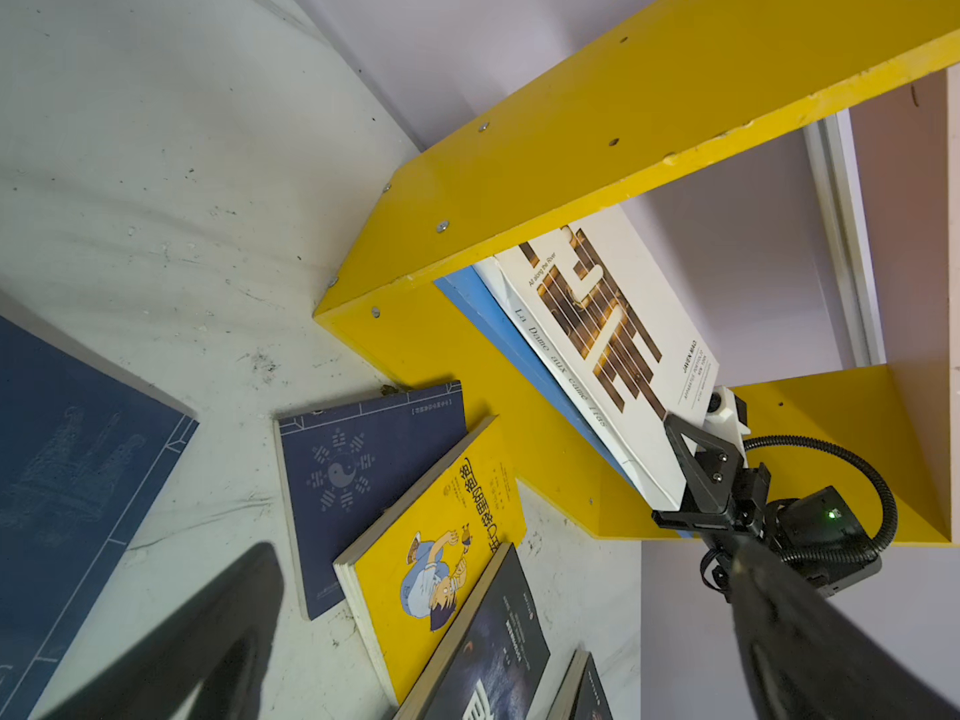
Prompt: How far should the yellow book located at (x=410, y=568) move left/right, up/down and forward/back, in the camera's frame, to reach where the navy book located at (x=28, y=452) is? (Unit: cm)
Response: 15.3 cm to the left / 13.0 cm up / 14.7 cm back

Prompt: The navy book located at (x=28, y=452) is staying where it is; to get the large white book located at (x=583, y=291) there, must it go farther from the camera or closer to it?
Response: closer

Prompt: Quick check: is the large white book located at (x=583, y=291) to the left of the end effector?
Response: no

Prompt: In terms of horizontal position, is the gripper to the right of the dark book located at (x=481, y=677)?
Response: yes

Prompt: If the goal is to close the gap to the dark book located at (x=481, y=677), should the gripper travel up or down in the image?
Response: down

